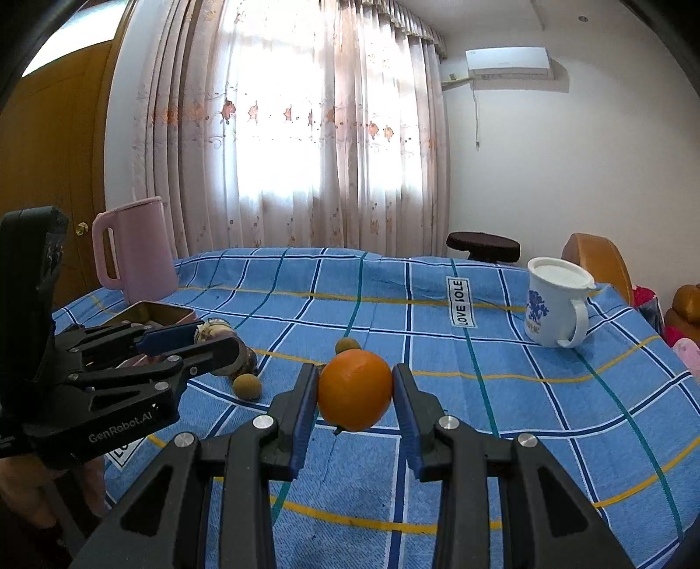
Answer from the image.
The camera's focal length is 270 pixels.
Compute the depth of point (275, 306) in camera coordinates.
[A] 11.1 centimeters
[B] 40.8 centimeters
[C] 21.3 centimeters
B
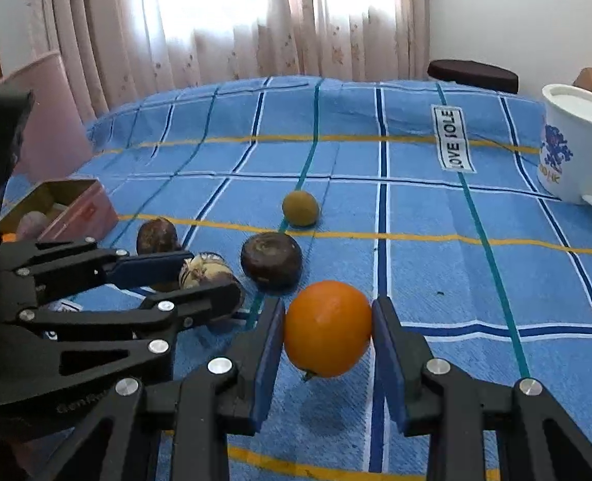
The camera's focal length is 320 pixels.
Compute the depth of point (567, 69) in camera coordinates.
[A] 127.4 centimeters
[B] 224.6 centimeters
A
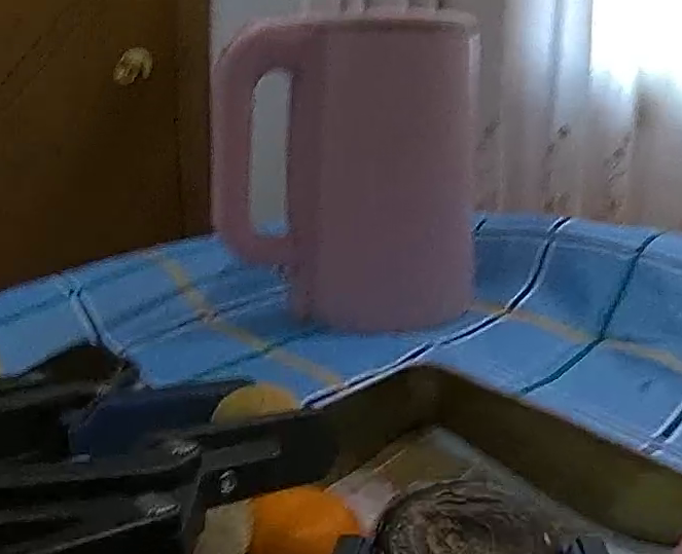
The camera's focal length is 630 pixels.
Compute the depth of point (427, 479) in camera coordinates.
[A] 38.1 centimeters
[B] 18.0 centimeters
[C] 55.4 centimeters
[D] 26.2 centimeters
D
